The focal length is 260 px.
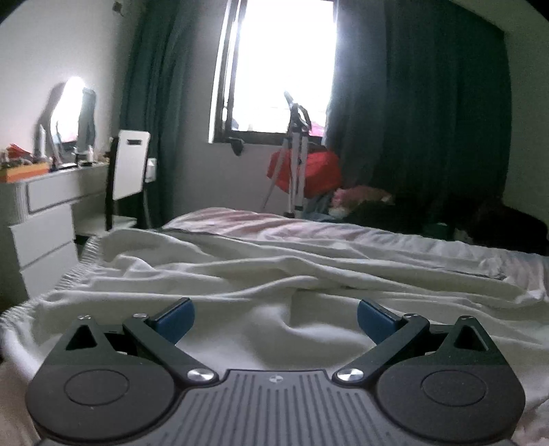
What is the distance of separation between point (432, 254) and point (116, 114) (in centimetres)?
210.1

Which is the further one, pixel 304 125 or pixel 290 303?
pixel 304 125

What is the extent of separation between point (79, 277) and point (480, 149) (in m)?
2.319

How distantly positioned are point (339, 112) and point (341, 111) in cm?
1.6

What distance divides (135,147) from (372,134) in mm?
1436

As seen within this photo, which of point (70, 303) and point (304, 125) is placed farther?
point (304, 125)

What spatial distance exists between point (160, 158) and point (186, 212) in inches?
18.10

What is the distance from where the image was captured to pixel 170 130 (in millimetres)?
1610

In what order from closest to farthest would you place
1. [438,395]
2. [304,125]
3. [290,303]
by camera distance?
[438,395] → [290,303] → [304,125]

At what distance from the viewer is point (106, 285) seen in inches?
10.74

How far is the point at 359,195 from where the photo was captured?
1.430 meters

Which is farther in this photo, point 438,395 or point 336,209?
point 336,209

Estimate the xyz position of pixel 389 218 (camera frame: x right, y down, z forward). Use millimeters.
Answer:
(549, -101, 1188)

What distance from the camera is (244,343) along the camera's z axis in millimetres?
251

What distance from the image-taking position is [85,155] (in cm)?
116.0

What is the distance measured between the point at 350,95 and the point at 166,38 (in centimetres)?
142.9

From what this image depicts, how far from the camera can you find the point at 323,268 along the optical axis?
1.245ft

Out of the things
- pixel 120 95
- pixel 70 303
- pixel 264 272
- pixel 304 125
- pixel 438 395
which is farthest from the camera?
pixel 120 95

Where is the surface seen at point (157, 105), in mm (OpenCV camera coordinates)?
(-889, -968, 1525)

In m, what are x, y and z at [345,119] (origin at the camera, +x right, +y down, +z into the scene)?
(0.431, -0.775, 1.500)

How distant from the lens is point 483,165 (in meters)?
1.479

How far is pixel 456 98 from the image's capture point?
1.333m

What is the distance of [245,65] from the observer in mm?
1626
